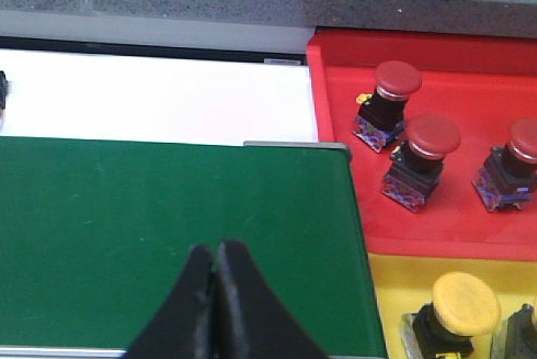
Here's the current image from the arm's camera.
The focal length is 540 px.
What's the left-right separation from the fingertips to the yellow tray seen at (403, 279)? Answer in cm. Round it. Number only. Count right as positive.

+13

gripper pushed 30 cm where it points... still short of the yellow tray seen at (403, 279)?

no

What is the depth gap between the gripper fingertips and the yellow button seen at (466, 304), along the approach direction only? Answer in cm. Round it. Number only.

16

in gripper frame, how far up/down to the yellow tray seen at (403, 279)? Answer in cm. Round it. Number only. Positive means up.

-16

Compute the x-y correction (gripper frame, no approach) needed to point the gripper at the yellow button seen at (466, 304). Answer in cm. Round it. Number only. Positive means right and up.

+14, -12

